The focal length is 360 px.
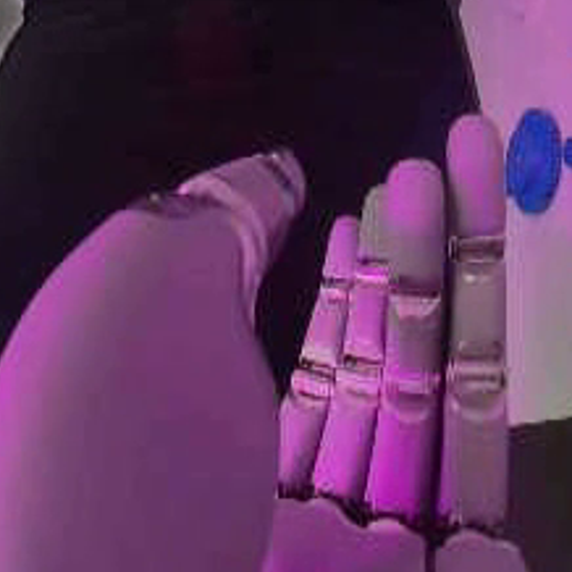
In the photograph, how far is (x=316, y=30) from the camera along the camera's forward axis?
32.53 inches

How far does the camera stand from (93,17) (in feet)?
3.339

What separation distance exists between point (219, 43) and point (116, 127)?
332 mm

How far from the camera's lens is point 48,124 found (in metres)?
0.908

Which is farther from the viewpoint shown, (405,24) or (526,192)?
(405,24)

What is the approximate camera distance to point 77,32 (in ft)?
3.326

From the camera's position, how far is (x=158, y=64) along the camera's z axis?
0.883 meters

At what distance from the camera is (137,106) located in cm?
85.4

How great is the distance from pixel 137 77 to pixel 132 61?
7.1 centimetres

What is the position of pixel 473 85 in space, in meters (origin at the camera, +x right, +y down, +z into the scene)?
(0.217, -0.179, 0.355)

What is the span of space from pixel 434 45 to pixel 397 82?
0.480 ft

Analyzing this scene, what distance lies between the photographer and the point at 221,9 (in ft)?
2.959

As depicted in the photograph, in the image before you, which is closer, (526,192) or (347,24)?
(526,192)

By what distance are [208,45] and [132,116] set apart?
0.849ft

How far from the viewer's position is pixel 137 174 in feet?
2.604

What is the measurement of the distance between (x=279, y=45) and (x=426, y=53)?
36.3 centimetres

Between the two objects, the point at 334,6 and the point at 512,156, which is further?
the point at 334,6

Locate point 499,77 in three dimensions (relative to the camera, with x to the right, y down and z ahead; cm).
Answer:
(20.8, -15.6, 28.9)

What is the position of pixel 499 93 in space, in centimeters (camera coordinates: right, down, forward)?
(20.8, -14.5, 29.3)

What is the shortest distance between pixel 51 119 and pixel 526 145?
46.72 inches

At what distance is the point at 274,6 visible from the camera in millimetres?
871
